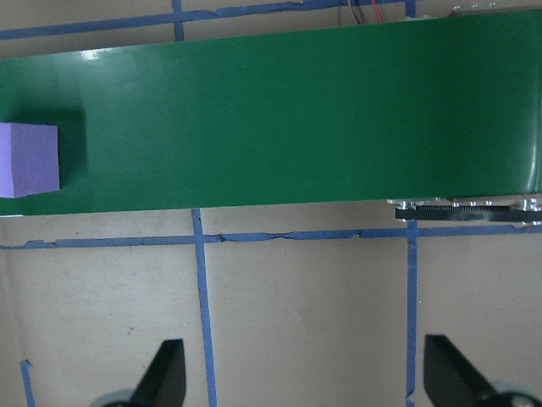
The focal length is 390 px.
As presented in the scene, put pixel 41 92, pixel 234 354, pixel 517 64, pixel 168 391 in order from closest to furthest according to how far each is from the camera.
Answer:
pixel 168 391 → pixel 517 64 → pixel 41 92 → pixel 234 354

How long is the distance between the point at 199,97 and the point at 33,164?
0.159 metres

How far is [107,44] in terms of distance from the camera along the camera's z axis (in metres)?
0.417

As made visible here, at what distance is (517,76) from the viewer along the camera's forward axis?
32.5 cm

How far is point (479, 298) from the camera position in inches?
17.05

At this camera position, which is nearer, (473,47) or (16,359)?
(473,47)

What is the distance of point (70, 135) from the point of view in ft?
1.205

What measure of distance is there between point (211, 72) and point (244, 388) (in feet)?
1.210

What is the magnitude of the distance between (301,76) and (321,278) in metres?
0.224

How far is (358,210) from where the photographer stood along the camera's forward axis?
0.427m

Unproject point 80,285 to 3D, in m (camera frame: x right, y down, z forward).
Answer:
(-0.236, 0.100, 0.474)

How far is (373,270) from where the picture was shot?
0.438 m

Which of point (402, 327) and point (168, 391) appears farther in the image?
point (402, 327)

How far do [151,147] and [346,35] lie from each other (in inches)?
7.85

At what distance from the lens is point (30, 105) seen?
1.199ft

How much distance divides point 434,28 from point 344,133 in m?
0.111

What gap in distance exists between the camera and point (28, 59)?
359mm

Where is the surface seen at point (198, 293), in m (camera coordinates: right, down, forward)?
(-0.090, 0.107, 0.462)

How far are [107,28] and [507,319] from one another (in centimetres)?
53.8

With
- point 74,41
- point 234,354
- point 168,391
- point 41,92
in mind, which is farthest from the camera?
point 234,354

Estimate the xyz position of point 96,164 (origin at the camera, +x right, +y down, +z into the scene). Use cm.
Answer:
(-16.7, -3.7, 36.9)

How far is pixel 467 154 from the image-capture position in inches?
13.35

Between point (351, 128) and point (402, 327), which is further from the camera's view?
point (402, 327)
